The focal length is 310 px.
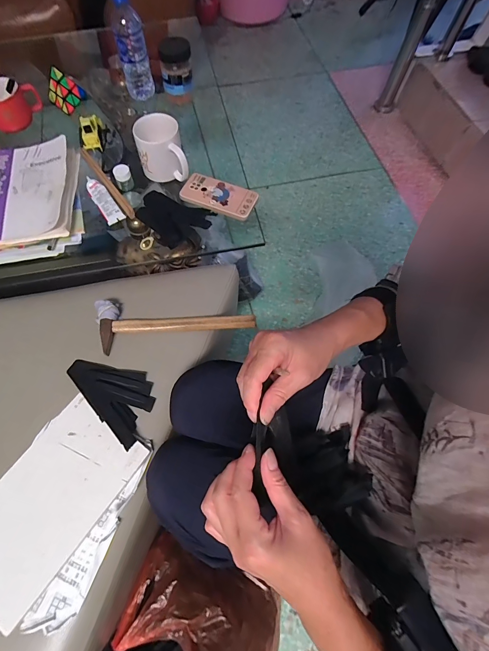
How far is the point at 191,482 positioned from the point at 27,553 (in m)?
0.261

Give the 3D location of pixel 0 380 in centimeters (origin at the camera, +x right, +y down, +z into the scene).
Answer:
(-45.9, 10.3, 52.9)

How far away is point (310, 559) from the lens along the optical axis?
0.767ft

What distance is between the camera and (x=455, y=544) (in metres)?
0.230

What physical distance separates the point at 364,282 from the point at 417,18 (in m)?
1.170

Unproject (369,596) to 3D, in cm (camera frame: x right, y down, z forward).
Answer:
(13.1, 29.3, 33.1)

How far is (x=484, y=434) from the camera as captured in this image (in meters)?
0.248

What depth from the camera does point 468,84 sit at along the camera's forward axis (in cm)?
137.4

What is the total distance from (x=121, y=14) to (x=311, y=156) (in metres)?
0.908

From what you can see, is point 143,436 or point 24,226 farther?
point 24,226

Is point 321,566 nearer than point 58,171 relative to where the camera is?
Yes

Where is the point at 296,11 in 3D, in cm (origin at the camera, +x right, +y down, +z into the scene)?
(30.8, -198.4, 205.2)

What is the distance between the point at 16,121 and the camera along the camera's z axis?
698 mm

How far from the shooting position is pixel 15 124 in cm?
70.1

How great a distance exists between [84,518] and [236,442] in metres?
0.256

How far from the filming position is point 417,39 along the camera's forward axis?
1390 mm

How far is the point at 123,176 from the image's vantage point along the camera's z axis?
636mm

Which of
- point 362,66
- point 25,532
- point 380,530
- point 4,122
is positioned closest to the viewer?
point 380,530

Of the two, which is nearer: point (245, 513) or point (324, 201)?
point (245, 513)

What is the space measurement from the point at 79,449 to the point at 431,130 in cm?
168.0

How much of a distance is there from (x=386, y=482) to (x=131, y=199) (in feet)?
2.274

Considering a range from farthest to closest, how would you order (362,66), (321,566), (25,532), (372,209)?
(362,66)
(372,209)
(25,532)
(321,566)

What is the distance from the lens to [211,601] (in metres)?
0.517
